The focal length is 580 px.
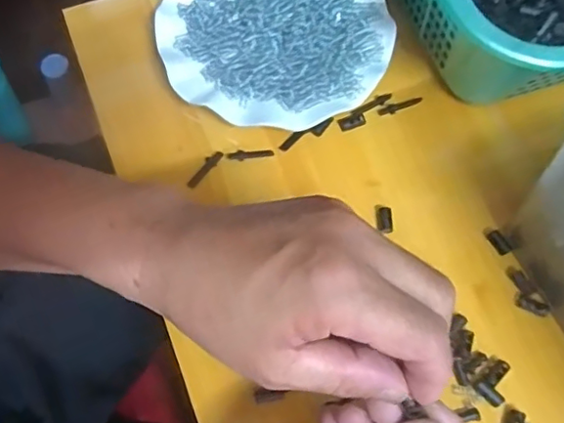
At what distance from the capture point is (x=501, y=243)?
43.5 centimetres

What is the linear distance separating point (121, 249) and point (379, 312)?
0.366ft

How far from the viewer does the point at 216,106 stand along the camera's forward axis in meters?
0.436

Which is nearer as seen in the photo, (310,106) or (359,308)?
(359,308)

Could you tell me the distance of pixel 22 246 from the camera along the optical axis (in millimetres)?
264

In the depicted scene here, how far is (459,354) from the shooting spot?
1.308 feet

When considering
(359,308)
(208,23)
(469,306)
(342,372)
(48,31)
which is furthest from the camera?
(48,31)

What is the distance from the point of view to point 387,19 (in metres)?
0.482

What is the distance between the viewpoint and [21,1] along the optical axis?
2.706 feet

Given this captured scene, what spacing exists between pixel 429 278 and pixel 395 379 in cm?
4.5

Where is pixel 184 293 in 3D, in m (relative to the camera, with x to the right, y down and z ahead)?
(-0.041, 0.034, 0.232)

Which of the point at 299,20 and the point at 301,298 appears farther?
the point at 299,20

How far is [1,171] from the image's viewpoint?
275mm

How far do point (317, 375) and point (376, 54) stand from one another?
300 millimetres

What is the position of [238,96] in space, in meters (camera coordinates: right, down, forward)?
(-0.035, -0.088, 0.446)

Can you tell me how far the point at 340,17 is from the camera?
0.479 metres

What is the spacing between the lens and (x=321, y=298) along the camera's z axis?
0.692ft

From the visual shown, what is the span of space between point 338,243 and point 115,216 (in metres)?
0.100

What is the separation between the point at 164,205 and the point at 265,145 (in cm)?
20.2

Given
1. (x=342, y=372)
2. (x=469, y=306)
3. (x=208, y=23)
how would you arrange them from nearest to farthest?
(x=342, y=372) < (x=469, y=306) < (x=208, y=23)

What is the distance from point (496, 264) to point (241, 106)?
0.216 m

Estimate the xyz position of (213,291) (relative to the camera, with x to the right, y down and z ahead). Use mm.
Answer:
(-28, 32, 226)
